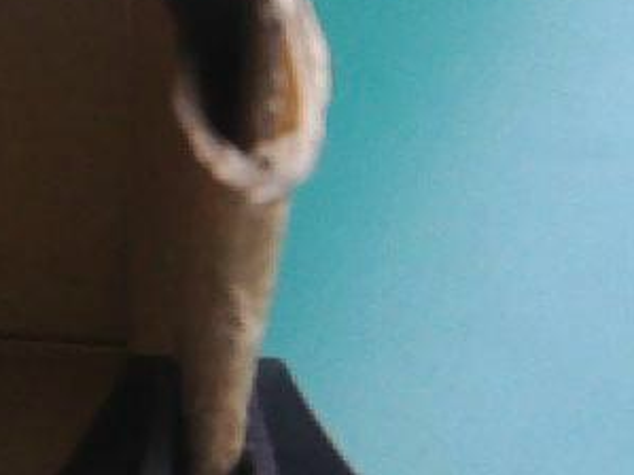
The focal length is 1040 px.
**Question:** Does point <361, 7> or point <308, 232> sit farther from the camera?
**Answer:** point <361, 7>

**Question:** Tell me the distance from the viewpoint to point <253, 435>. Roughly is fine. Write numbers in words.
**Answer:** ninety-nine millimetres

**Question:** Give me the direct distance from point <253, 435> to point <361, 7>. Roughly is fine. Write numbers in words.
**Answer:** two hundred seventy millimetres

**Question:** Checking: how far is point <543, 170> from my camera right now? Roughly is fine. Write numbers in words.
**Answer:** three hundred seventeen millimetres

